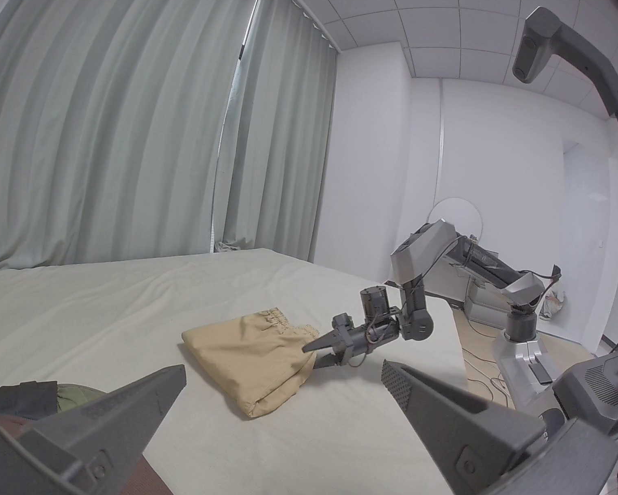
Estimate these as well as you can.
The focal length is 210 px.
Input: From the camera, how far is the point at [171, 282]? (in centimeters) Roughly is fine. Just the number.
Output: 73
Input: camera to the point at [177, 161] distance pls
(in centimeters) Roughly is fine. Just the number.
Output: 102
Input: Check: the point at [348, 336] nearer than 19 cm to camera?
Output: No
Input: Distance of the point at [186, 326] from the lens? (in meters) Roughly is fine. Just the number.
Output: 0.47
